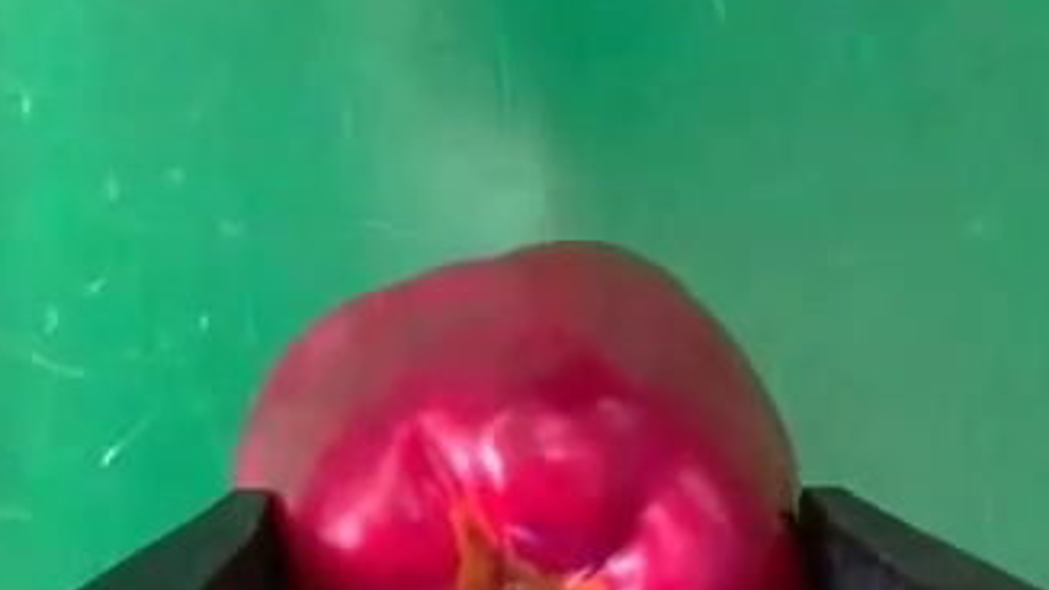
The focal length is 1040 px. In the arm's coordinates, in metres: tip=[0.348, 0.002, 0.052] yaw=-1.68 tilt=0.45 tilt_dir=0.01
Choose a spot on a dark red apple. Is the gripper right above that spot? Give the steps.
Dark red apple: pixel (524, 565)
Where the gripper would land: (545, 546)
Error right in the picture ≈ -0.003 m
Error up in the picture ≈ 0.000 m
Picture right, in the arm's axes = (cos(yaw), sin(yaw)) = (cos(-1.68), sin(-1.68)) = (-0.109, -0.994)
Picture up, in the arm's axes = (-sin(yaw), cos(yaw)) = (0.994, -0.109)
Move = error right × picture right + error up × picture up = -0.003 × (-0.109, -0.994) + 0.000 × (0.994, -0.109) = (0.000, 0.003) m
New position = tip + move = (0.348, 0.002) + (0.000, 0.003) = (0.348, 0.005) m
Distance to move = √(0.000² + 0.003²) = 0.003 m
Lined up (within 0.02 m)? 0.003 < 0.02, so yes
